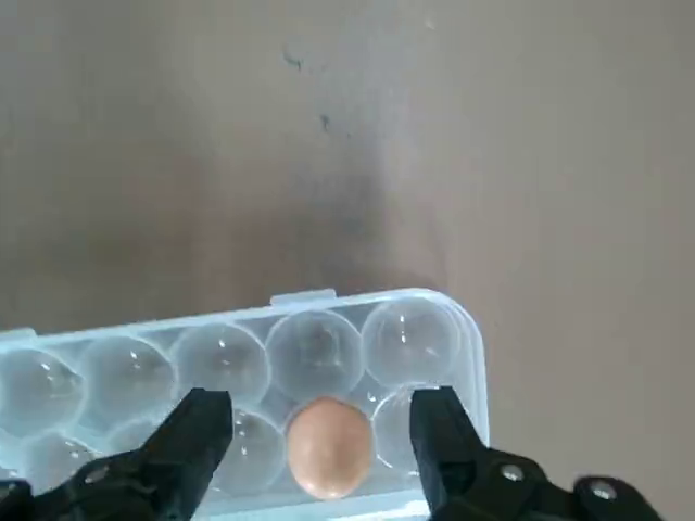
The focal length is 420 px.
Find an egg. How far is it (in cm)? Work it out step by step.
Pixel: (328, 445)
Edge pixels: (287, 448), (373, 448)
Size in pixels = 373 − 287 = 86 px
Real size ≈ 4.3 cm
Depth = focal length × real size / size in pixels = 420 × 4.3 / 86 = 21.0 cm
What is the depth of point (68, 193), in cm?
21.8
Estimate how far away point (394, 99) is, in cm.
21.3
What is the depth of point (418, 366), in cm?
22.0
